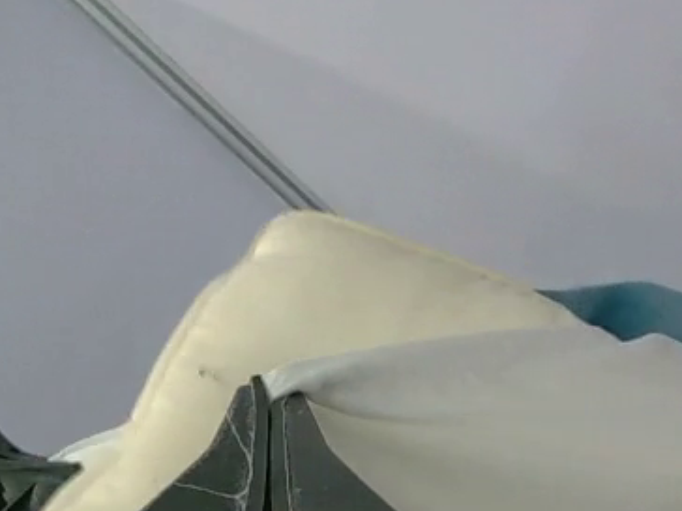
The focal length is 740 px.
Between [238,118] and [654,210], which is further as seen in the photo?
[238,118]

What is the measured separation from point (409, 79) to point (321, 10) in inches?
4.12

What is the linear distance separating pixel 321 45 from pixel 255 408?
66.3cm

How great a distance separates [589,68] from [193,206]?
569mm

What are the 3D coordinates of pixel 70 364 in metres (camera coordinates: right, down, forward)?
(-0.335, 0.134, 0.875)

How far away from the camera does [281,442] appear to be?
0.352 feet

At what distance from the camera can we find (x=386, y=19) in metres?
0.65

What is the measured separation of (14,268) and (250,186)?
335 millimetres

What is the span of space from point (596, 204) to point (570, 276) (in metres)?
0.15

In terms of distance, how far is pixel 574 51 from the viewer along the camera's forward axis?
557 mm

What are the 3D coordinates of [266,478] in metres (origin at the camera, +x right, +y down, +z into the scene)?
(-0.010, 0.029, 0.094)

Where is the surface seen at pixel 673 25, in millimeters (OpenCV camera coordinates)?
(211, -146, 491)

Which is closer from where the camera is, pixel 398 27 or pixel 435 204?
pixel 398 27

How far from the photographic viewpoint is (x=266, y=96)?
0.91 m

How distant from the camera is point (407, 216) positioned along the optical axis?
0.94 m

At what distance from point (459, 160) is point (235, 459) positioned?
688 millimetres

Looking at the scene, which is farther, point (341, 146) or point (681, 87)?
point (341, 146)

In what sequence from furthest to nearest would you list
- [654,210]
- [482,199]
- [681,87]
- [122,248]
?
[122,248], [482,199], [654,210], [681,87]

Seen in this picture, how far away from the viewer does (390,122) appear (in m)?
0.79

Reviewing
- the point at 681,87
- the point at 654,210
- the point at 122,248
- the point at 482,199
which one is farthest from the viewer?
the point at 122,248

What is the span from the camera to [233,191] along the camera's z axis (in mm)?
1009

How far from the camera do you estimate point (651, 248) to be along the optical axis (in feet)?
2.26

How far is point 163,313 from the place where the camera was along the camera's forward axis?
3.133 ft
